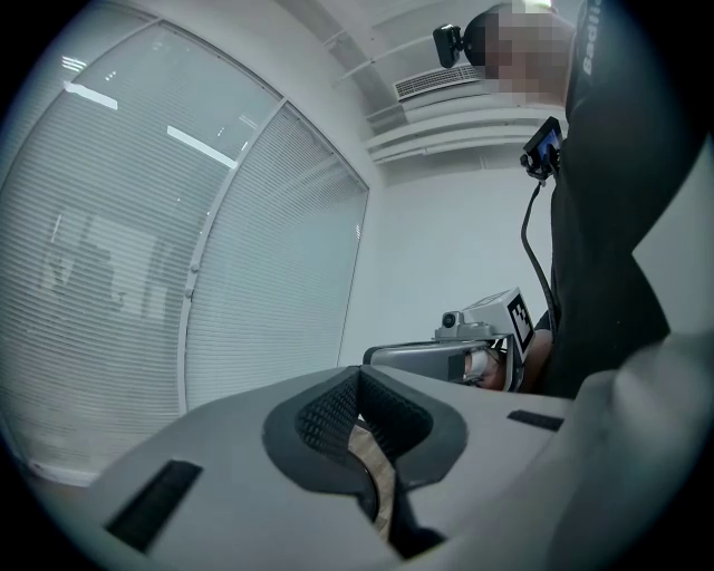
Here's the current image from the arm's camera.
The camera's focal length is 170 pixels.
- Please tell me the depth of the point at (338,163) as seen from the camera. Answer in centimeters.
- Depth: 128 cm.
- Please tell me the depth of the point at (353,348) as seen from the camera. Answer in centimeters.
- Looks like 138 cm.
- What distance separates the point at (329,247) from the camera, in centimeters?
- 126 cm, roughly.
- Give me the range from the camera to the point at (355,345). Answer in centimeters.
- Approximately 138 cm.
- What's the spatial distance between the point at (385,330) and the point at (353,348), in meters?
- roughly 0.32 m
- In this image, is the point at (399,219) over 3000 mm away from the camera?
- Nope
